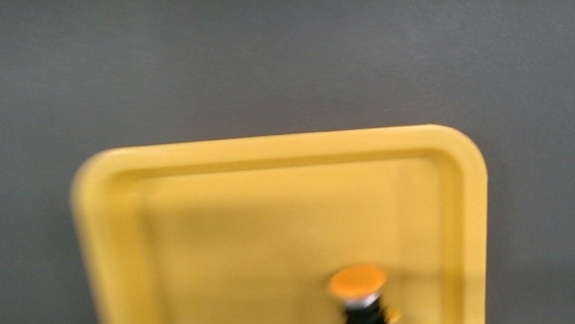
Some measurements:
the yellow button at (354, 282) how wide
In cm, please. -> 4.3 cm
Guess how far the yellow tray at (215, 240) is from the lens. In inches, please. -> 11.5 in
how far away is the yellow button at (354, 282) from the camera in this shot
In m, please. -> 0.277 m
